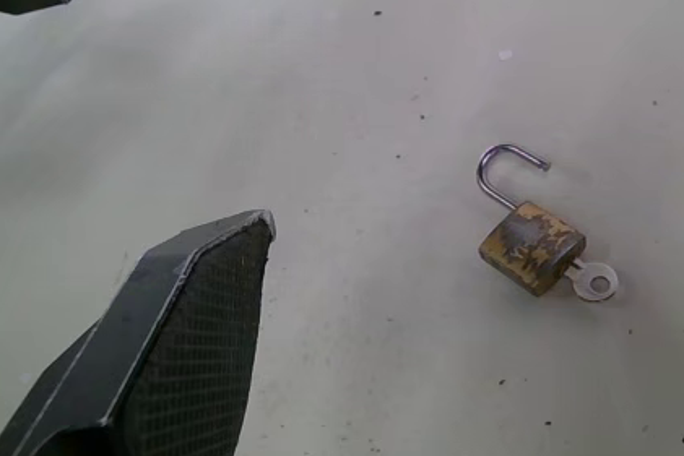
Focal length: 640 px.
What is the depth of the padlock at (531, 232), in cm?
18.1
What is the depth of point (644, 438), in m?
0.139
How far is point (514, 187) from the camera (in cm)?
20.4
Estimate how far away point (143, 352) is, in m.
0.061
